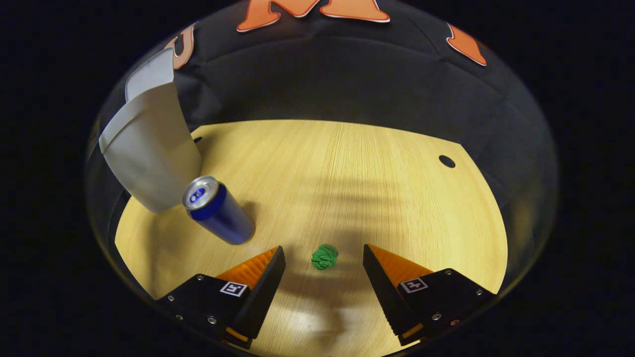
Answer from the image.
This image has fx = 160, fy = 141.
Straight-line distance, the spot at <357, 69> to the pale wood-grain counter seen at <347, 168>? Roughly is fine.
About 31 centimetres, straight-line.

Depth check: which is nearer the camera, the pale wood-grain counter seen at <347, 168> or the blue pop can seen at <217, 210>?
Looks like the blue pop can.

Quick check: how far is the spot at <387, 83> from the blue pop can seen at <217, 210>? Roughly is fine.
My estimate is 48 centimetres.

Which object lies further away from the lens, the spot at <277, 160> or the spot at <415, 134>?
The spot at <415, 134> sits farther back.

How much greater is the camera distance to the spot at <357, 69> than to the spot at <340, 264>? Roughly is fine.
About 13 centimetres.

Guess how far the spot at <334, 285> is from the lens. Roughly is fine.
Close to 16 centimetres.

